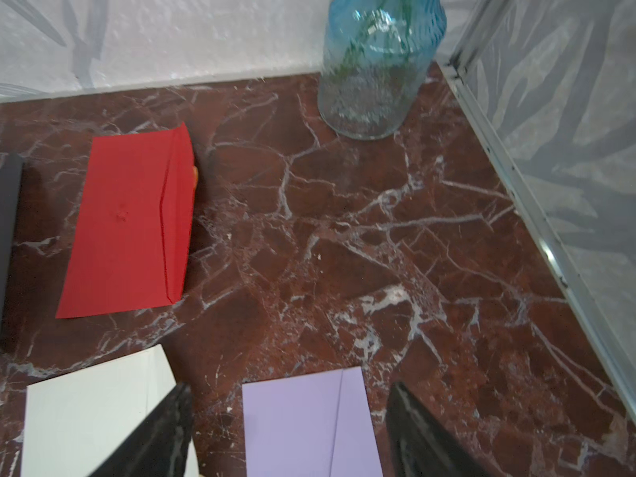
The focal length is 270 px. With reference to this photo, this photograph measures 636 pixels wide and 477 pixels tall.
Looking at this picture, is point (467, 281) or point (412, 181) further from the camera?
point (412, 181)

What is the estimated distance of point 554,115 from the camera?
388mm

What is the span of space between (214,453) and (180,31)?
1.555 ft

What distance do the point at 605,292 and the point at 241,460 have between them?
1.405 ft

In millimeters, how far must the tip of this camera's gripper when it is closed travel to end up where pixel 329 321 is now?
180

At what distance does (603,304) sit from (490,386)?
0.18 metres

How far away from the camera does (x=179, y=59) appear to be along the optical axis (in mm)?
386

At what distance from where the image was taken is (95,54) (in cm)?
34.8

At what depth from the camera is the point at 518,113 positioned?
0.43 meters

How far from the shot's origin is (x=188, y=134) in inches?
12.35

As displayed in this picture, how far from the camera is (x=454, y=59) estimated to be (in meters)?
0.48

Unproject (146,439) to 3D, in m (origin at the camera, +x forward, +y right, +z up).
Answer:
(0.063, -0.044, -0.048)

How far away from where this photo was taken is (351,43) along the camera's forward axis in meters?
0.28

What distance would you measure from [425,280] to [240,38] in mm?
401

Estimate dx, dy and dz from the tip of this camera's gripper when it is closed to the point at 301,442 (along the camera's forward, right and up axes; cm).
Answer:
(13.3, -0.5, -11.1)

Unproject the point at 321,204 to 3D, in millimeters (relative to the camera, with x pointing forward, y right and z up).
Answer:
(324, 2, 37)

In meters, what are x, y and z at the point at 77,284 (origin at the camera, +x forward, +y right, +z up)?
(0.249, -0.249, -0.044)

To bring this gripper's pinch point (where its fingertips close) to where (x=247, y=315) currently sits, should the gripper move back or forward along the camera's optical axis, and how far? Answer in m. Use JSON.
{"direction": "forward", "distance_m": 0.169}

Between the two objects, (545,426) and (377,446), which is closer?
(377,446)

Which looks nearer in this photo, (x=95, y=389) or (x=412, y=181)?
(x=95, y=389)

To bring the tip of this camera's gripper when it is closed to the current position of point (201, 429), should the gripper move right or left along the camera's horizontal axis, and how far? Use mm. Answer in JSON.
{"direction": "left", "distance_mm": 91}

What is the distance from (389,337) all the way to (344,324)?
0.04m

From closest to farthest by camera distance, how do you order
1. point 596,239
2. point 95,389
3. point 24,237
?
point 95,389 < point 24,237 < point 596,239

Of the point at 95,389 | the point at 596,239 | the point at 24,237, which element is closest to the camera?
the point at 95,389

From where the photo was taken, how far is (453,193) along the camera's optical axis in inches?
13.89

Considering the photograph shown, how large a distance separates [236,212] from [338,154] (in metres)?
0.15

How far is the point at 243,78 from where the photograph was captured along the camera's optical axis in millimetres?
397
